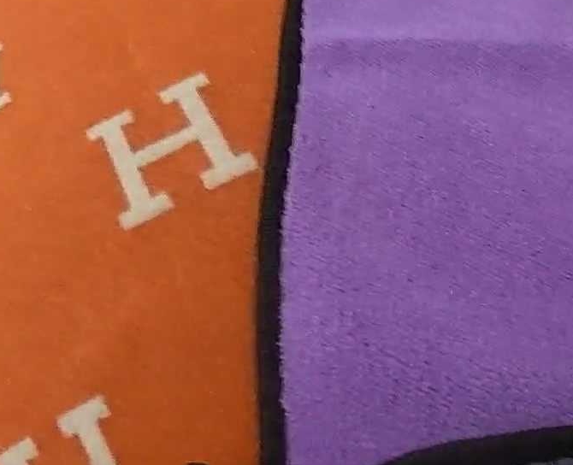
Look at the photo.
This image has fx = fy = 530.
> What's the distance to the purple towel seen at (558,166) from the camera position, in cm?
About 13.9 cm.
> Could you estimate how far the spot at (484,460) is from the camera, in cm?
Somewhere near 9.7 cm.
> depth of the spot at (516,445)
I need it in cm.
Roughly 9.8 cm from the viewpoint.
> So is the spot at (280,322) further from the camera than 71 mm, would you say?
Yes
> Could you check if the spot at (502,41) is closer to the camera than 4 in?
No
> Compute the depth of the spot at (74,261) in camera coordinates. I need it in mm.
It's 155 mm away.
